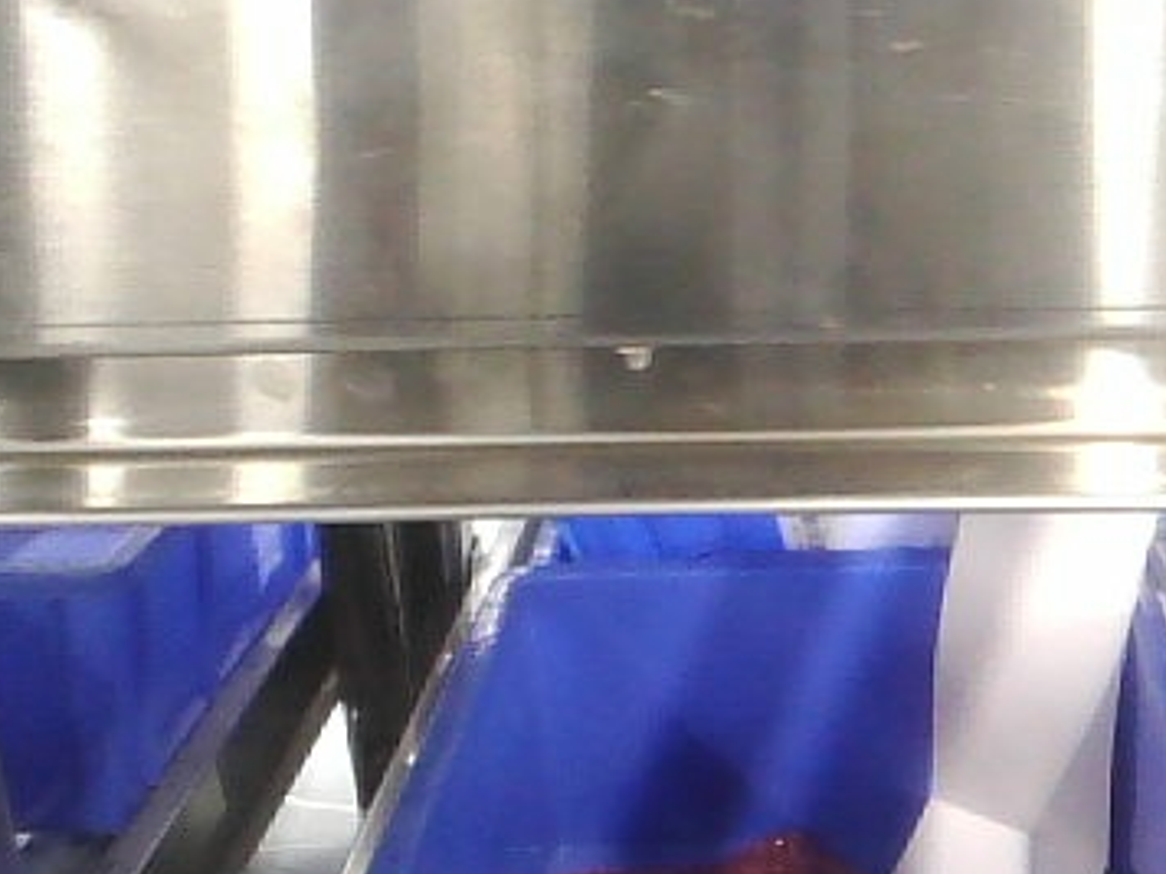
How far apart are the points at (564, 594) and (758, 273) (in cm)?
65.1
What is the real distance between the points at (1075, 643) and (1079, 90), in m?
0.619
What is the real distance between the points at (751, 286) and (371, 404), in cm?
8.4
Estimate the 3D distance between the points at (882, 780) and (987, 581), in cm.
13.5
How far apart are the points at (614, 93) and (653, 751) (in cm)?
70.5
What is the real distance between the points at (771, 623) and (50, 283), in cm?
65.1
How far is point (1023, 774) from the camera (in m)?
0.863
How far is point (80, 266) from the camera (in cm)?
26.2
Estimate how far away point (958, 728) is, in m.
0.882
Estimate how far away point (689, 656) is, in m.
0.885
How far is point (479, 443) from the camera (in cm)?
30.0
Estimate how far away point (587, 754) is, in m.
0.902
